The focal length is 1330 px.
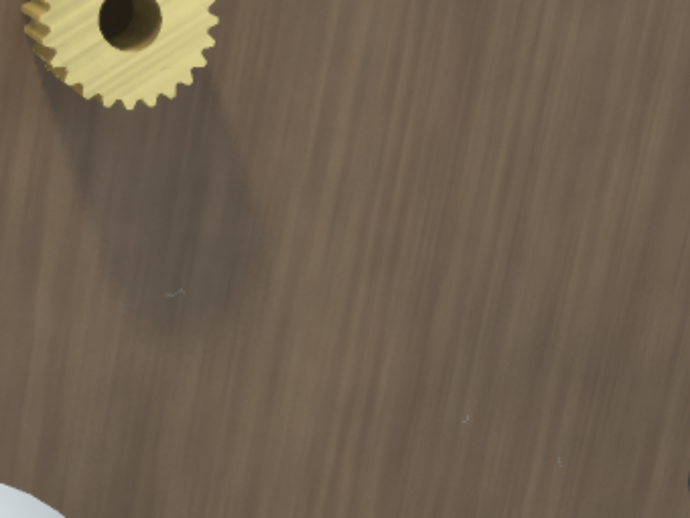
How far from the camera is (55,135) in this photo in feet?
0.780

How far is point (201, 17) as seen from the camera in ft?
0.716

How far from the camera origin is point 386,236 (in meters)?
0.266

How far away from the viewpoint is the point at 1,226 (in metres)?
0.238

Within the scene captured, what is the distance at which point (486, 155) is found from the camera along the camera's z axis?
26.9 centimetres

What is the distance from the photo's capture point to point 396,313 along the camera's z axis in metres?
0.271

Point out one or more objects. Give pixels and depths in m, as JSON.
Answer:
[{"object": "gear", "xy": [151, 29], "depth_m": 0.222}]
